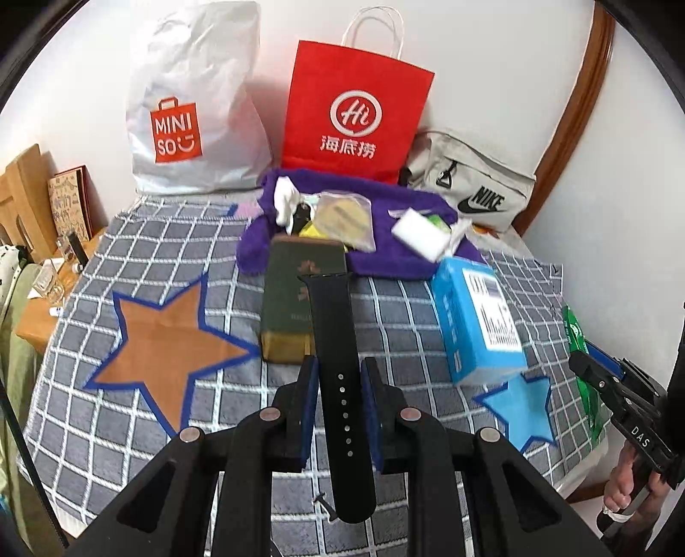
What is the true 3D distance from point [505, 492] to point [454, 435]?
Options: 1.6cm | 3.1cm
3.1cm
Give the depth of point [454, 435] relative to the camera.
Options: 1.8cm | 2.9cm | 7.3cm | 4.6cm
7.3cm
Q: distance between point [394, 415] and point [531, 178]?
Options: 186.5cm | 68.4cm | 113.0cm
68.4cm
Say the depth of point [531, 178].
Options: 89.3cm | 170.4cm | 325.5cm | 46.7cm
46.7cm
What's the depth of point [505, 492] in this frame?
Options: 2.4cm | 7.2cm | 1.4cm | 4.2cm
4.2cm
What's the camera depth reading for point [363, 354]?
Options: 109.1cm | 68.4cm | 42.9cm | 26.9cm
26.9cm
